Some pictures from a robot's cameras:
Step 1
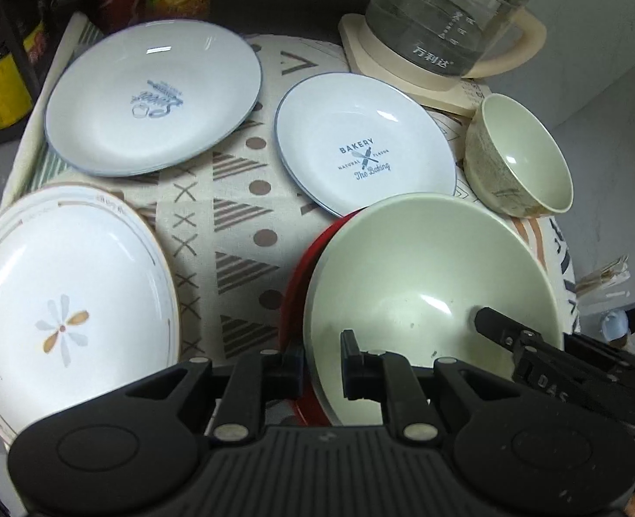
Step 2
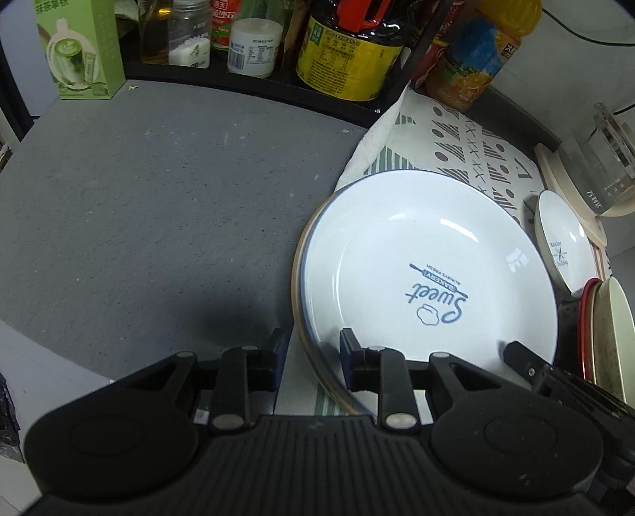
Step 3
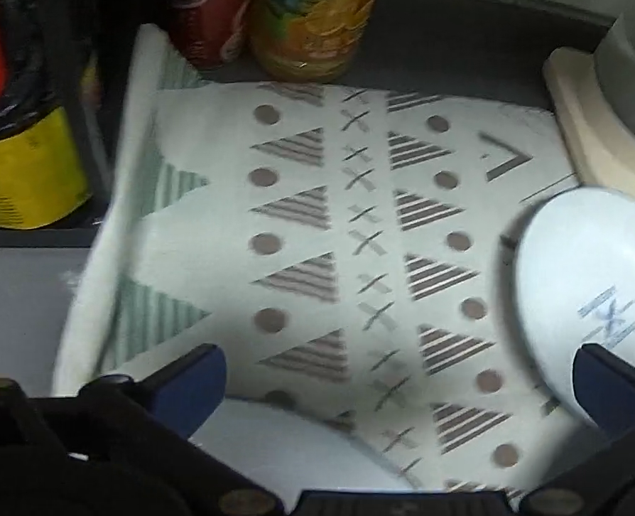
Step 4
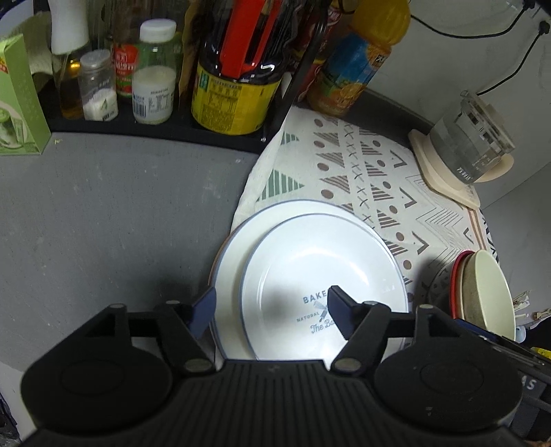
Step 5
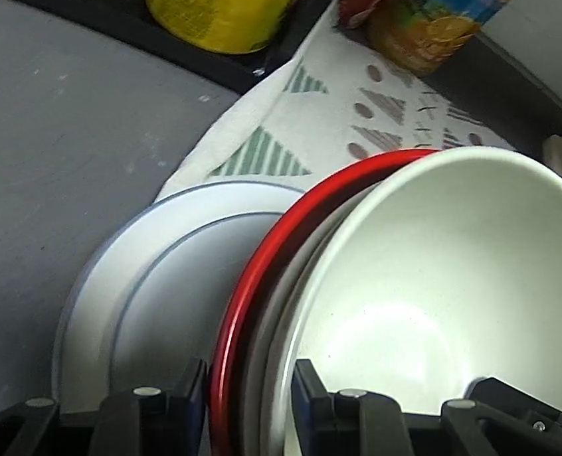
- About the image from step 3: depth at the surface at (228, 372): 0.278 metres
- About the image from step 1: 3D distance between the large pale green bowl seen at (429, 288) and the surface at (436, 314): 0.019 metres
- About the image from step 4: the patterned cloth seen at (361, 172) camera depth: 0.382 metres
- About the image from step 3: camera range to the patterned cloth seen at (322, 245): 0.318 metres
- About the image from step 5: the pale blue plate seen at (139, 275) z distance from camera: 0.215 metres
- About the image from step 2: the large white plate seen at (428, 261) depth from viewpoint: 0.215 metres
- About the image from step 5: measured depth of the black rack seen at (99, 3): 0.295 metres
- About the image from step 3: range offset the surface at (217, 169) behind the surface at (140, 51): 0.054 metres
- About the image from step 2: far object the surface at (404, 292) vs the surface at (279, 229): The surface at (279, 229)
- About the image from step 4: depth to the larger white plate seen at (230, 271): 0.211 metres
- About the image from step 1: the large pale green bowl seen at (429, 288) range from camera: 0.202 metres
